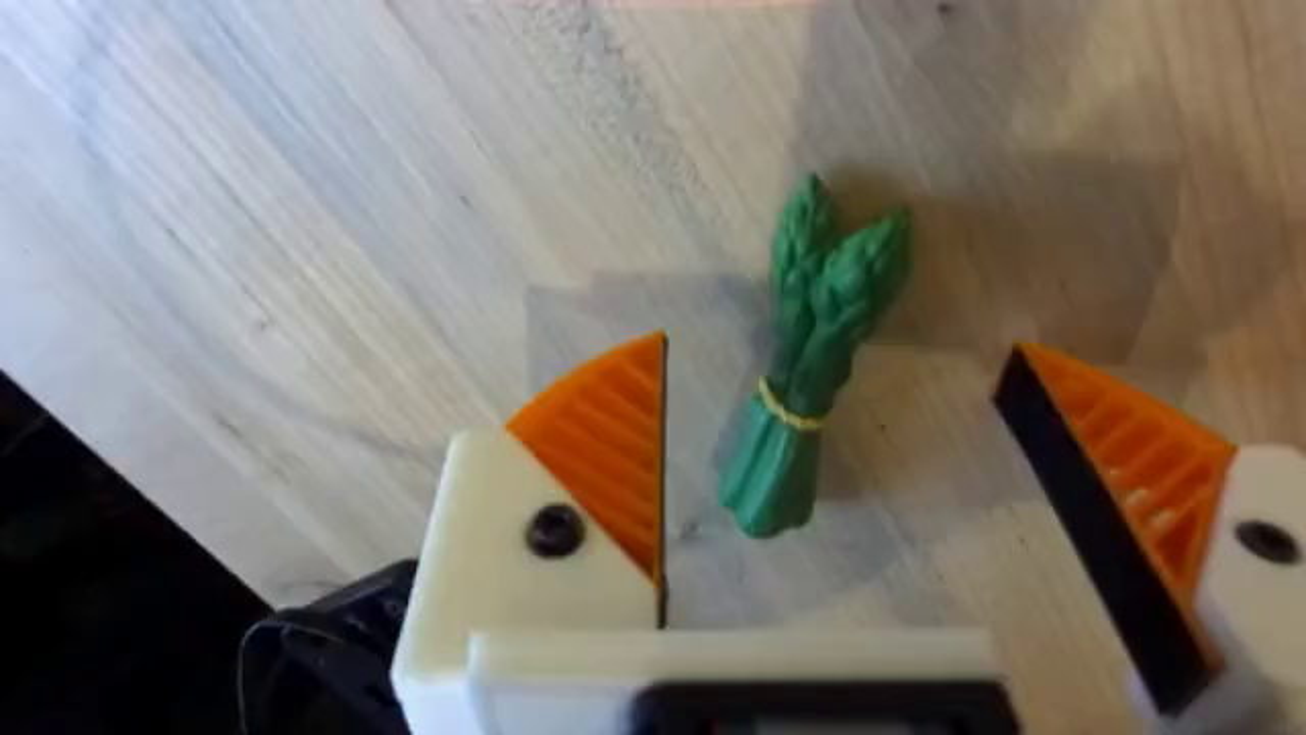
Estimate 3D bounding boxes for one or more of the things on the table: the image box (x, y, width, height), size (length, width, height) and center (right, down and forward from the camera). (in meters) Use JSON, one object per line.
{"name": "green toy asparagus bunch", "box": [718, 176, 192, 361], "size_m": [0.092, 0.028, 0.029], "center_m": [0.038, 0.001, 0.190]}

